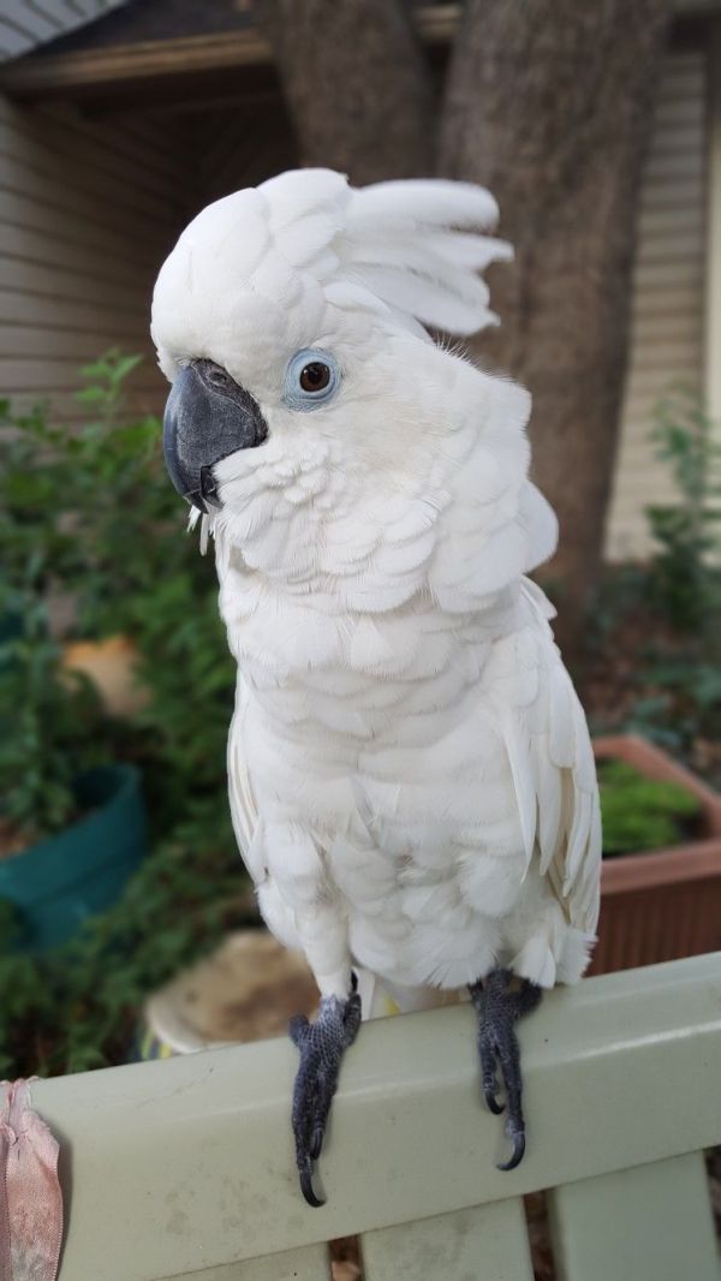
Q1. Need depth of the white cockatoo from the camera. Measure in centimetres. Digits only.
A1. 32.9

